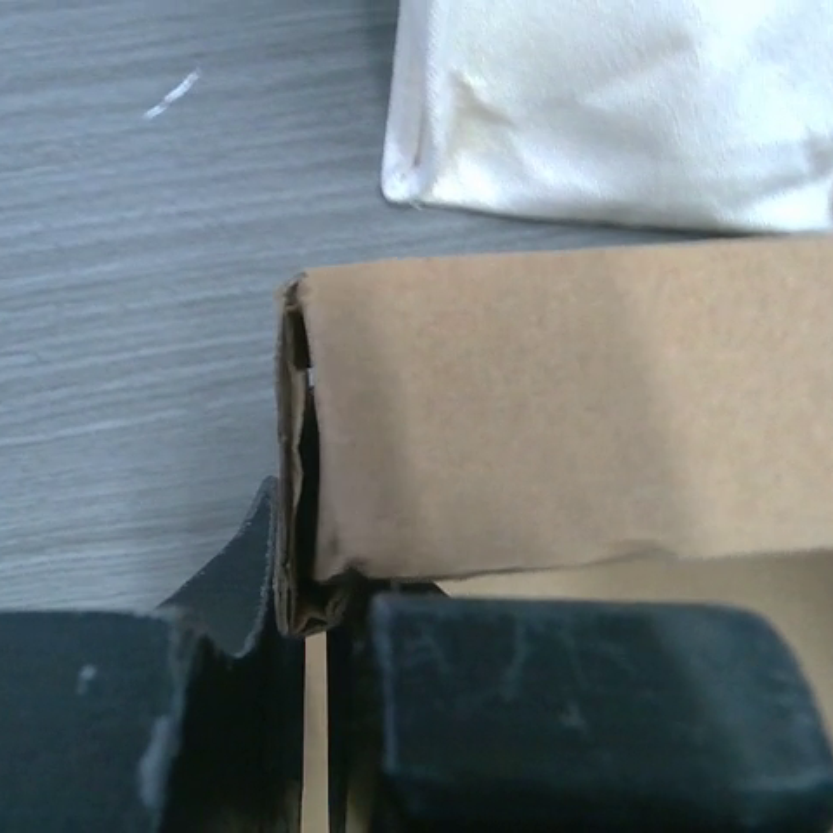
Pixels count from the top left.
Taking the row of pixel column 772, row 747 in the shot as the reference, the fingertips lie above it.
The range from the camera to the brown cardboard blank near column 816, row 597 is 18cm.
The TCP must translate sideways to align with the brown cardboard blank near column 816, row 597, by 14cm right.
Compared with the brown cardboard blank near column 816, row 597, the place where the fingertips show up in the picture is higher.
